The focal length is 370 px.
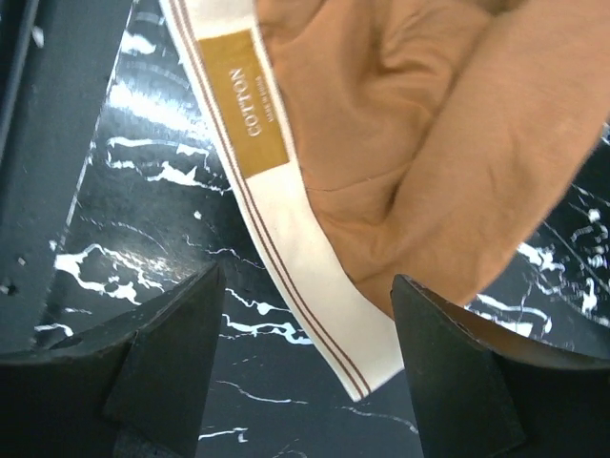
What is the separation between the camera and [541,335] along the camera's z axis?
22.9cm

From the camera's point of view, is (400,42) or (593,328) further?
(593,328)

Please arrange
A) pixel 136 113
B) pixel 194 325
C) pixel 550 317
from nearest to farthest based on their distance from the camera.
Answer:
1. pixel 194 325
2. pixel 136 113
3. pixel 550 317

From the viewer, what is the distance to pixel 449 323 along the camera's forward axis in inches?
3.57

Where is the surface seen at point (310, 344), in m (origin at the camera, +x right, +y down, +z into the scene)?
(0.001, 0.062, 0.208)

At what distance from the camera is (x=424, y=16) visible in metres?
0.142

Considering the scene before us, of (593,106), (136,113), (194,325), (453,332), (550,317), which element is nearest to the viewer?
(453,332)

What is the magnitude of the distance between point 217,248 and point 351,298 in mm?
70

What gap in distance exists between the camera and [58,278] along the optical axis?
7.02 inches

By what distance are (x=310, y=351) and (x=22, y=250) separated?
15.9cm

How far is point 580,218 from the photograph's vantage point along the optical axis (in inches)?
8.23

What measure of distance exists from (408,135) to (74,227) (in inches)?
6.11

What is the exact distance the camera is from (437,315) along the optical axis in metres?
0.097

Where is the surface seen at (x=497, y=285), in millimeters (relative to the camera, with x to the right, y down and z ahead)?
(109, 30, 214)

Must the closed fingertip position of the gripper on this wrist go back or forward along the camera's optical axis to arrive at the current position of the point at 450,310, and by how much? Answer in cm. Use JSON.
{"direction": "back", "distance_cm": 4.9}

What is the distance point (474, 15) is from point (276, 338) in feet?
0.573

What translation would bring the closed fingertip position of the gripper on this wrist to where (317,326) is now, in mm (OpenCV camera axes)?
(6, 20, 8)

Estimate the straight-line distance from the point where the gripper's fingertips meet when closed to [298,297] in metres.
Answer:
0.016

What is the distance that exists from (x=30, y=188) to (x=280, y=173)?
0.122 metres

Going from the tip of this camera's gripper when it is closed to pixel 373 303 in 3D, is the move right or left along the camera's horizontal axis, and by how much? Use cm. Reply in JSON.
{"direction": "right", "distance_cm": 3.1}

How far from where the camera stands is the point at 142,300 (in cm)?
18.7

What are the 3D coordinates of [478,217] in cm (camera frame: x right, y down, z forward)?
(7.3, -0.7, 15.9)

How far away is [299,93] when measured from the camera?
0.473ft

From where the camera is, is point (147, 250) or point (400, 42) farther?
point (147, 250)

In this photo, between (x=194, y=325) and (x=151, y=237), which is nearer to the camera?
(x=194, y=325)

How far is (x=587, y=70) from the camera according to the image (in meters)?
0.133
